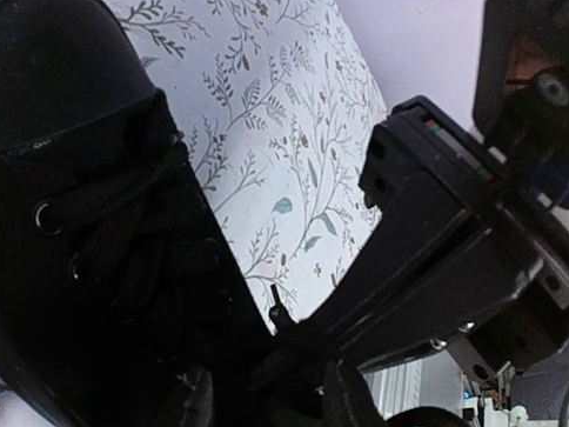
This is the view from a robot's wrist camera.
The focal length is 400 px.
Q: Which vertical adjustment, up or down in the camera picture, aims the jaws straight at the shoe near (86,268)?
A: Up.
Q: Say whether the arm needs to shift left or right to align with the shoe near (86,268).
A: Left.
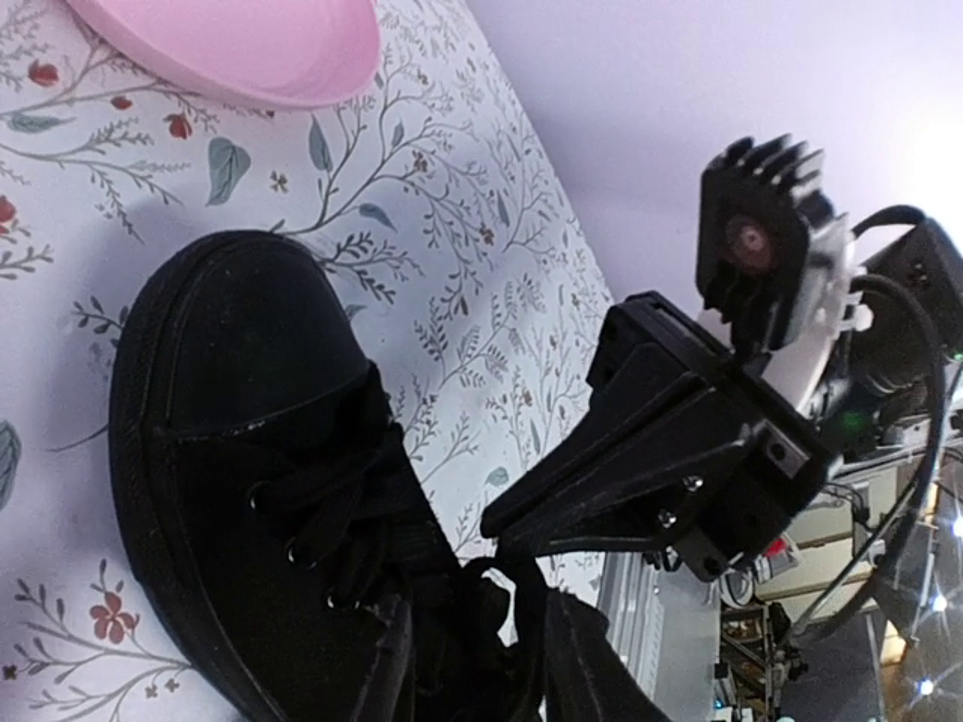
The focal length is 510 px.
Q: Which vertical adjustment, up or down in the camera picture, aims the jaws straight at the pink plate near (262,53)?
A: Up.
Q: Say whether the arm needs to shift left or right to align with the pink plate near (262,53).
A: Left.
